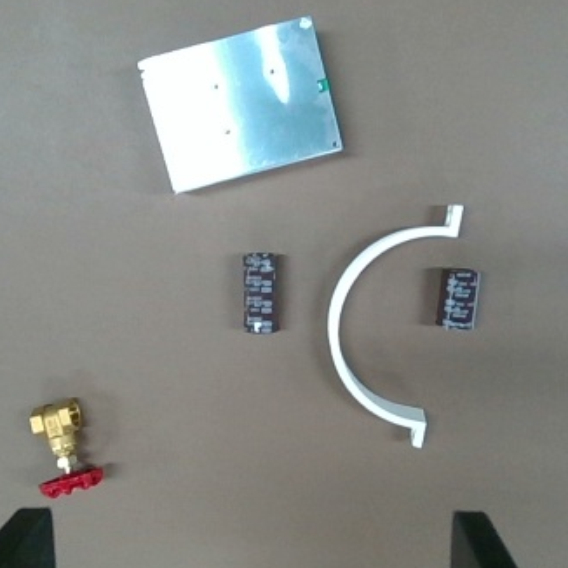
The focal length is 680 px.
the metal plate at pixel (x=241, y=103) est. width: 128 mm.
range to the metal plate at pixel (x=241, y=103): 492 mm.
